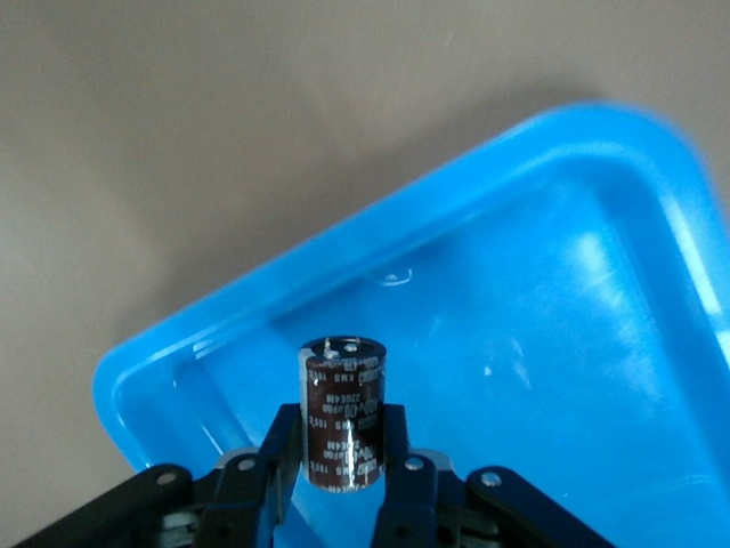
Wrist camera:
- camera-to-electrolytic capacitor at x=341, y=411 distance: 5.7in
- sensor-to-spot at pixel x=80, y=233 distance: 8.6in
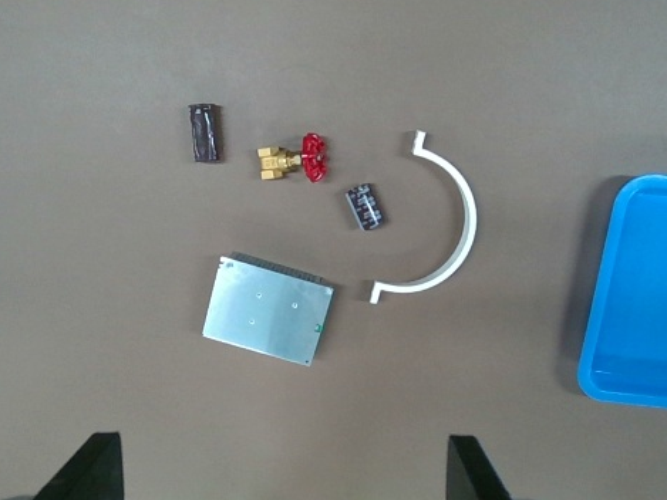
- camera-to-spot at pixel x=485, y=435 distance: 27.1in
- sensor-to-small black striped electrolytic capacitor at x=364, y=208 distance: 24.0in
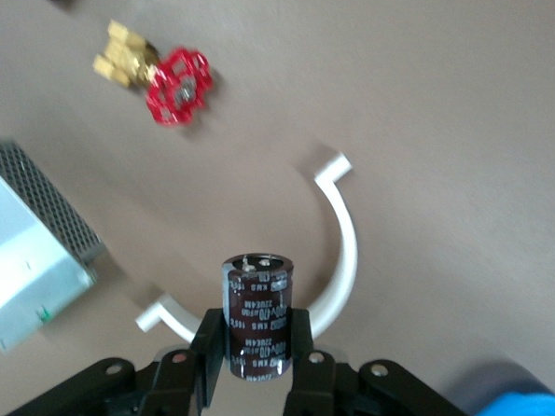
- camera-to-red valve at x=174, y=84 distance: 8.5in
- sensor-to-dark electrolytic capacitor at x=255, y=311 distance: 5.7in
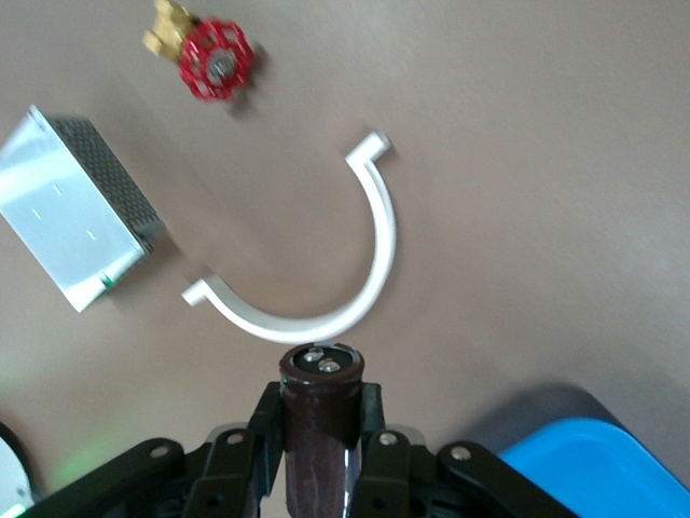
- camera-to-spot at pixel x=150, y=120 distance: 12.7in
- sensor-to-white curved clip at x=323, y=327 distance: 12.0in
